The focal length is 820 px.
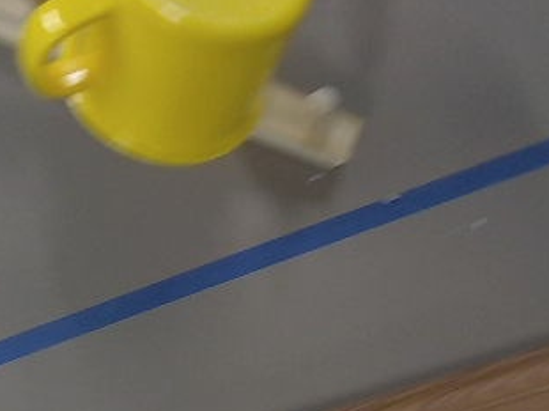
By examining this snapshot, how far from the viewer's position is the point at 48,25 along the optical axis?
0.245m

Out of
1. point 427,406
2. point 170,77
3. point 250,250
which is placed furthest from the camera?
point 250,250

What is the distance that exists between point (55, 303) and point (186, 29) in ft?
0.513

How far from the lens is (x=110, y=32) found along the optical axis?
25.0 cm

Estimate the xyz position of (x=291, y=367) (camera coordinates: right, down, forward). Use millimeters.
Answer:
(7, 67, 339)

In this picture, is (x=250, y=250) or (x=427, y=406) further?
(x=250, y=250)

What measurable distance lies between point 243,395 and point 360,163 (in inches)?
4.26

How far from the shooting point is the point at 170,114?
0.269 metres

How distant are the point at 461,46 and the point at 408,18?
25 mm

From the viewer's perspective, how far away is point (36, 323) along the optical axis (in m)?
0.345

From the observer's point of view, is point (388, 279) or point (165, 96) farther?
point (388, 279)

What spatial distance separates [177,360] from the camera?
0.341m

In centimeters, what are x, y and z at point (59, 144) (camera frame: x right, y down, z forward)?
(-9.4, -2.7, 35.5)

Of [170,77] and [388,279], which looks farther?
[388,279]

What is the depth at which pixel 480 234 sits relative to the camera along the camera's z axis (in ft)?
1.133

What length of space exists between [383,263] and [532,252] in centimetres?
5.9

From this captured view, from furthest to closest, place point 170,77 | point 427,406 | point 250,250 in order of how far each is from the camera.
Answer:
point 250,250, point 427,406, point 170,77

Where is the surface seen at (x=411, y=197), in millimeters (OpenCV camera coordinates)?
(56, -3, 347)

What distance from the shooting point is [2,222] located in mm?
351

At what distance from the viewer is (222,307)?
34.4cm

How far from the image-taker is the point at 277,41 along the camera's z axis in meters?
0.255

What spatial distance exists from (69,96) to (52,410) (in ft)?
0.472

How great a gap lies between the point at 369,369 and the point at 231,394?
58 mm
